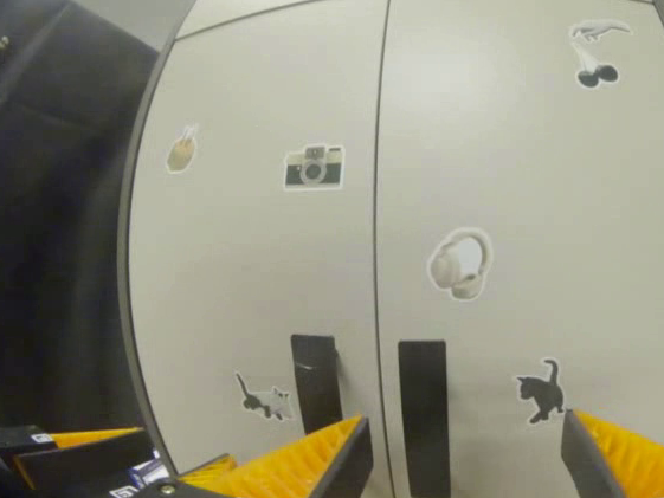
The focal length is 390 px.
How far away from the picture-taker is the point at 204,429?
277 millimetres

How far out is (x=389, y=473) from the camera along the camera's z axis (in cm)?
21.3

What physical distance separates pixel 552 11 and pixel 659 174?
15.4 cm

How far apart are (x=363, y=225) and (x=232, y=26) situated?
0.843ft

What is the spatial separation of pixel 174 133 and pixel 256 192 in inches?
4.55

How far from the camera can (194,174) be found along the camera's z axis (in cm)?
27.9

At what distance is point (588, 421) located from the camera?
0.113 meters

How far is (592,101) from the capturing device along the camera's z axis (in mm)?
174

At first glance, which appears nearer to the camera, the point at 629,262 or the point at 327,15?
the point at 629,262

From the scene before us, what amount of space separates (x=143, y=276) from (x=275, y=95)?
0.188 metres

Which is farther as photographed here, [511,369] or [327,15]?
[327,15]

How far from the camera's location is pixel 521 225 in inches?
7.48

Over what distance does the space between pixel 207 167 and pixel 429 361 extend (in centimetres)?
21.9

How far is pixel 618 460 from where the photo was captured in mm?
82

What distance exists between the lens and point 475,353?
0.645 ft

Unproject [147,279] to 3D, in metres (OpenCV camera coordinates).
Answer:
(-0.158, 0.026, 0.292)

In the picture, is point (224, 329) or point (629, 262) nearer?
point (629, 262)

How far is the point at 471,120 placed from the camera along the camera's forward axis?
0.204 meters

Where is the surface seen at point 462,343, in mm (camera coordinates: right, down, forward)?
(71, 61, 200)

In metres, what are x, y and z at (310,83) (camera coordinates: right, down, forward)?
(-0.023, -0.130, 0.248)

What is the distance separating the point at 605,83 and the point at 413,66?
0.125 metres
